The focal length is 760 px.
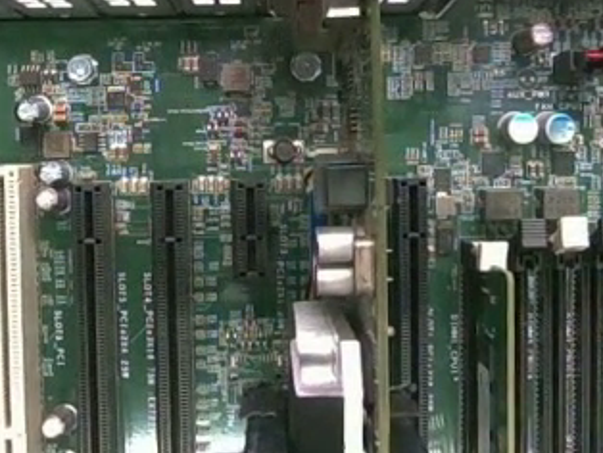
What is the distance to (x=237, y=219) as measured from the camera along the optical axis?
0.195 meters

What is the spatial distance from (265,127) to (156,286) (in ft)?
0.165

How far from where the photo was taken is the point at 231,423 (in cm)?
20.3

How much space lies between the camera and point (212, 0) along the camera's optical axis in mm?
174

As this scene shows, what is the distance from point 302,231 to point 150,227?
0.040 m

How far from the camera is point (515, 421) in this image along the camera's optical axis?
204 millimetres

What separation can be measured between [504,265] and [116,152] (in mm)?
101

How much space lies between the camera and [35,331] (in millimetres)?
195

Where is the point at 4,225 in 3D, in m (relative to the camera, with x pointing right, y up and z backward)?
(-0.073, 0.000, -0.184)

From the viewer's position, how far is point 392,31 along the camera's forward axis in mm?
196

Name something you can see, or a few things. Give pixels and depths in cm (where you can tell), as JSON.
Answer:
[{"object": "gpu", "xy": [350, 256]}, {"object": "green motherboard", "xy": [194, 110], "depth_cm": 19.5}]

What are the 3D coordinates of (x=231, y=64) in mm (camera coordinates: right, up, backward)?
(-18, 42, -194)

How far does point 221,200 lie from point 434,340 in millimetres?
67

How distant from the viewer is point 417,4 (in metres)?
0.186

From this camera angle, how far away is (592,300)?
202mm
